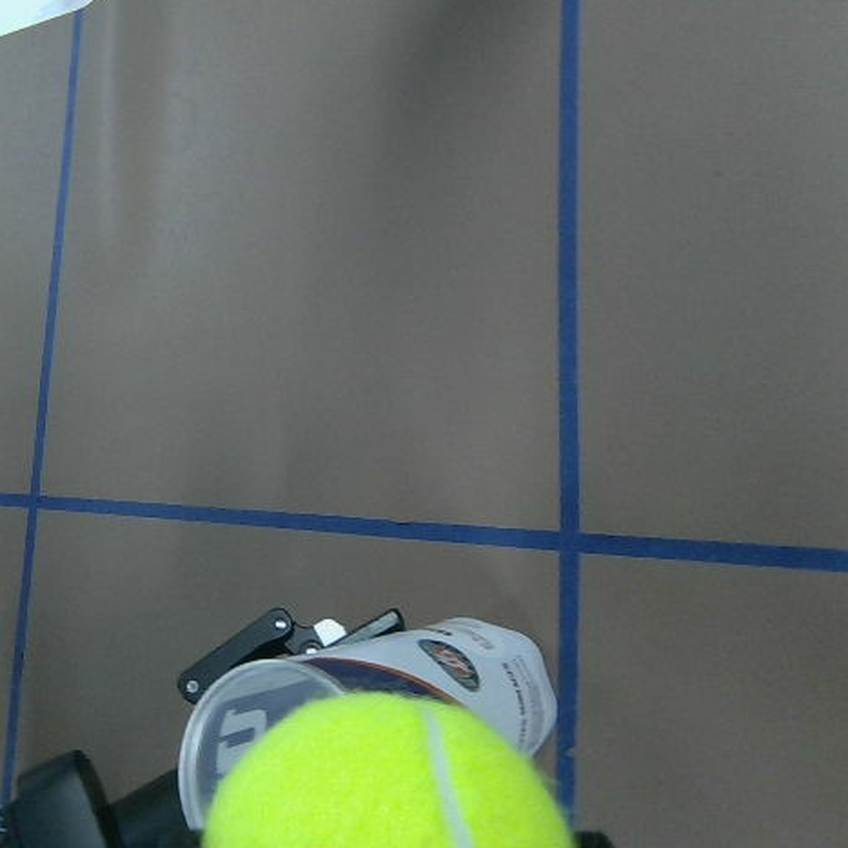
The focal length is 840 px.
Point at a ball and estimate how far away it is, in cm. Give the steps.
Position in the image: (362, 770)
Opposite edges: (233, 769), (534, 769)
Apparent span = 534 - 233 = 301 px
Real span ≈ 5.1 cm
Distance = focal length · real span / apparent span = 840 · 5.1 / 301 = 14.2 cm
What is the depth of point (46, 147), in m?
0.683
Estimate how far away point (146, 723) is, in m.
0.556
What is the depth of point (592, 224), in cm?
44.7
